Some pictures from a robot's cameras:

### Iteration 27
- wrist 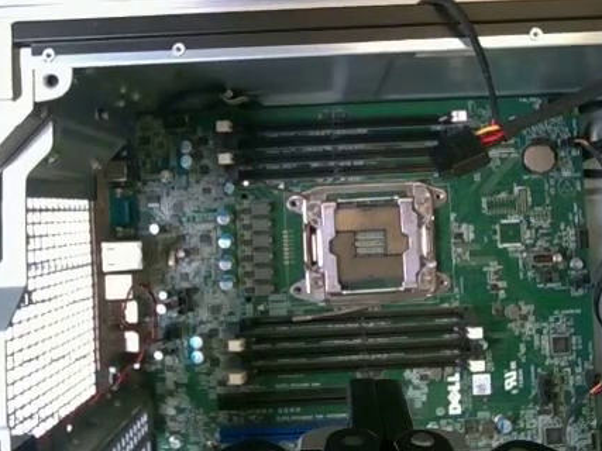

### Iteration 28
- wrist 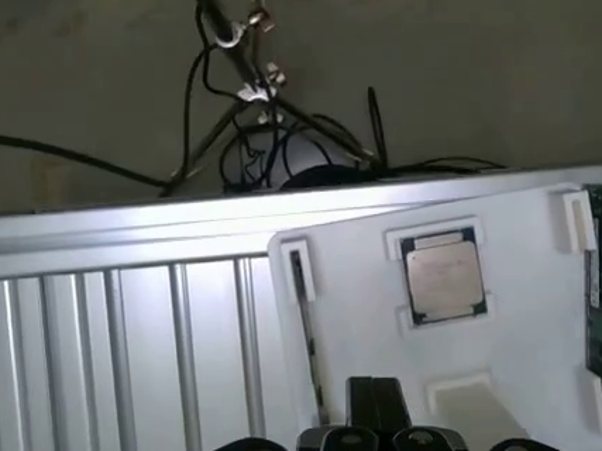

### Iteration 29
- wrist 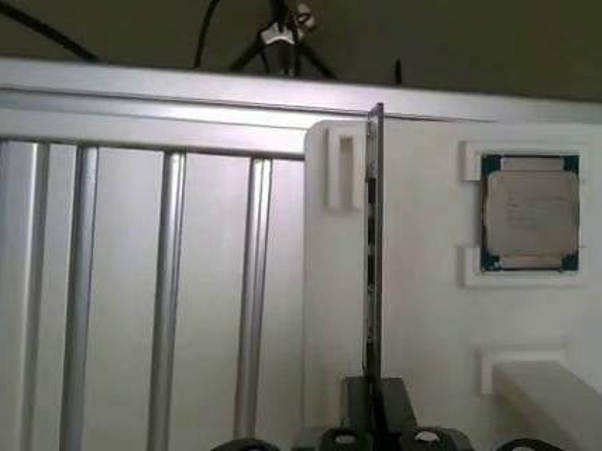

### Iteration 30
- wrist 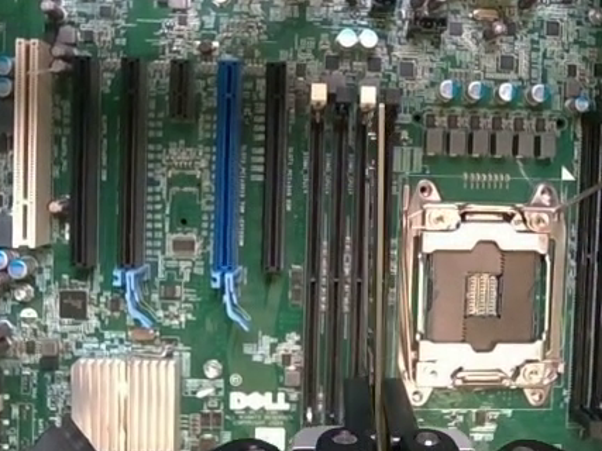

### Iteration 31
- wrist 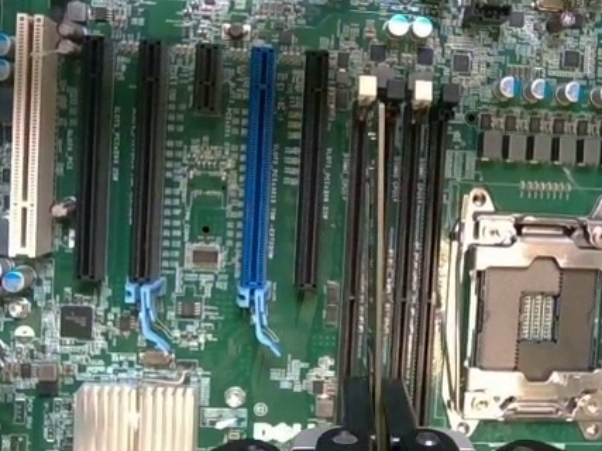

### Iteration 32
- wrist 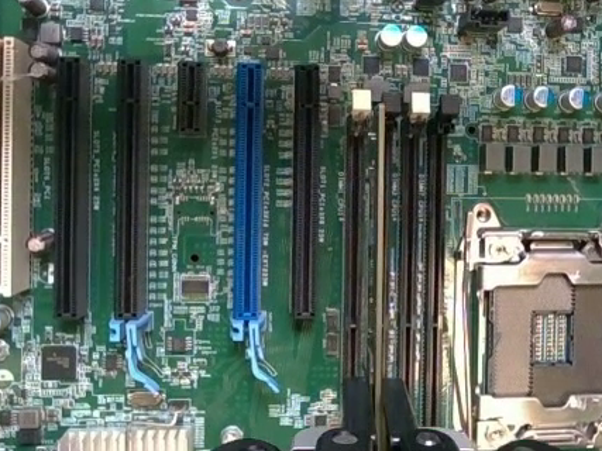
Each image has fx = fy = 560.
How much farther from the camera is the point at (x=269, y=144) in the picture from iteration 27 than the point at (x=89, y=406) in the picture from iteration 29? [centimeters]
9.6 centimetres.
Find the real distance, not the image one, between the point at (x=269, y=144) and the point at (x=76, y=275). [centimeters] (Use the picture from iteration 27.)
Around 13.8 centimetres.
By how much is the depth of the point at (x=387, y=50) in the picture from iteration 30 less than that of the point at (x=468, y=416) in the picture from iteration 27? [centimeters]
11.8 centimetres.
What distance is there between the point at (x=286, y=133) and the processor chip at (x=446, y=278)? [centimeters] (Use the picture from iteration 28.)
Around 89.2 centimetres.
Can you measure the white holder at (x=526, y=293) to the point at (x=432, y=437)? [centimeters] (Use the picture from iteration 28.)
Around 25.0 centimetres.
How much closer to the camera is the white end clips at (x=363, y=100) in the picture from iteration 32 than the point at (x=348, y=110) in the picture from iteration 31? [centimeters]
3.1 centimetres.
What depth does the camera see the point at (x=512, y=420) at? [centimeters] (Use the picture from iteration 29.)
Around 25.5 centimetres.
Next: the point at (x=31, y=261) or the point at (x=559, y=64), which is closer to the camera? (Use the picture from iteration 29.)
The point at (x=31, y=261).
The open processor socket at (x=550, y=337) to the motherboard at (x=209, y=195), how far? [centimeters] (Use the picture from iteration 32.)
Around 14.2 centimetres.
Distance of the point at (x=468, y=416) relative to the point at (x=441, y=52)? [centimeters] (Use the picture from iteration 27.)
Around 24.9 centimetres.
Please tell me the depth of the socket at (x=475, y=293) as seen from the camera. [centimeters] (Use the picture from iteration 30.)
Around 25.3 centimetres.
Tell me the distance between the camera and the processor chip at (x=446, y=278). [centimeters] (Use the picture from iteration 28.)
Around 32.2 centimetres.
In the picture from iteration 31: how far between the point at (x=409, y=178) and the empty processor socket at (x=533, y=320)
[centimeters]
Around 8.0 centimetres.
